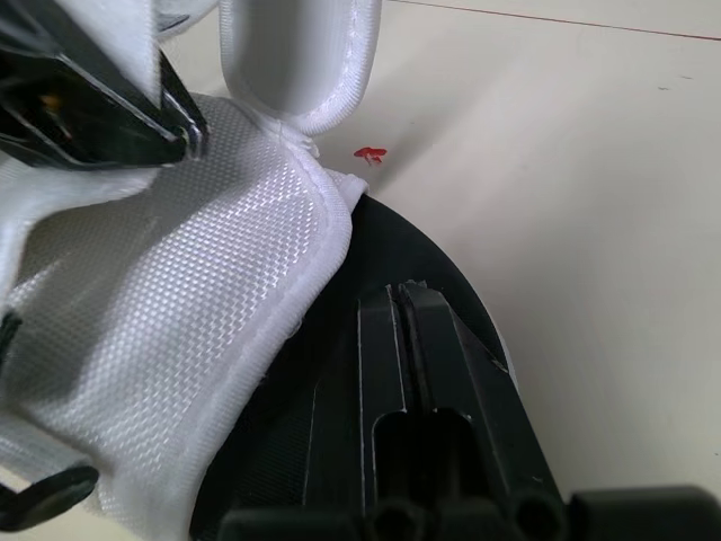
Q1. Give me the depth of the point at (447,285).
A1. Roughly 10.3 cm.

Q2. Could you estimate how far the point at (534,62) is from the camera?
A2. Somewhere near 21.8 cm.

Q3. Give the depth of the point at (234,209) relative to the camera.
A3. The camera is 9.5 cm from the point at (234,209).

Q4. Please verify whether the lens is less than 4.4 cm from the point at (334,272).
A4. Nope.

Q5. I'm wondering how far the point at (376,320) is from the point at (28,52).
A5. The distance is about 6.0 cm.

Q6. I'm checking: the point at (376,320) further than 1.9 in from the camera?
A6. Yep.

